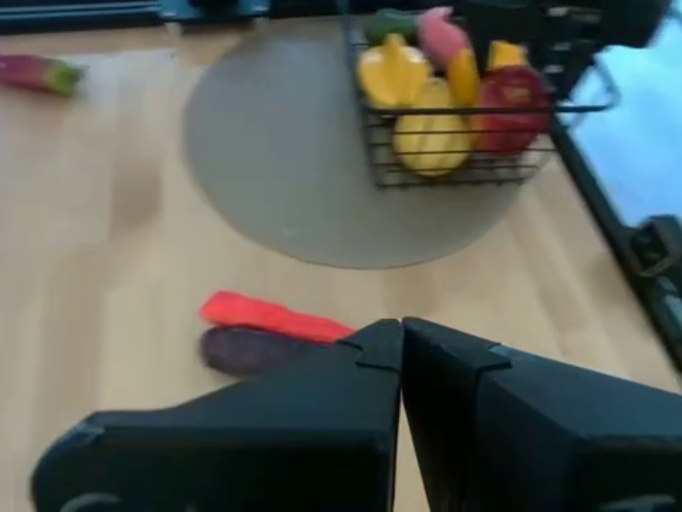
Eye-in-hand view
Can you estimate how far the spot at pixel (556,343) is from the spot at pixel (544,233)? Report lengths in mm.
119 millimetres
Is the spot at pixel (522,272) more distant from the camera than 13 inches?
yes
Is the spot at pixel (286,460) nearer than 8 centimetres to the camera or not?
yes
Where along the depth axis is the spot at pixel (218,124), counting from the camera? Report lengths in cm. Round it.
51 centimetres
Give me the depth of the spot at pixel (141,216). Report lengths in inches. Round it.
18 inches
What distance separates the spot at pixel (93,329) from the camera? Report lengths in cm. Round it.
39 centimetres
